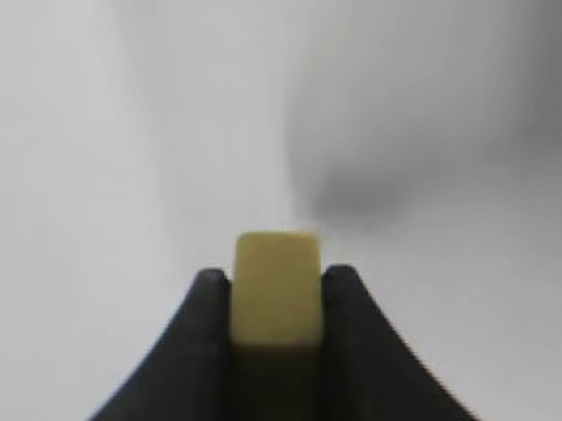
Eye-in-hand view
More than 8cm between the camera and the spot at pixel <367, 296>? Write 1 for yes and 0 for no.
1
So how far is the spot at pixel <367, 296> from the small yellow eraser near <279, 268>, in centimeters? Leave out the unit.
1.3
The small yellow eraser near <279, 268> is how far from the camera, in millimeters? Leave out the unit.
107
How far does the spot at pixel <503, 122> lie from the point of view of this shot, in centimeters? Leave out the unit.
13.2
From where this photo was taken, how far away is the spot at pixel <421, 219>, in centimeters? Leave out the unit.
14.6
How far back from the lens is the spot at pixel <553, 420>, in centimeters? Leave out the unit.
17.4
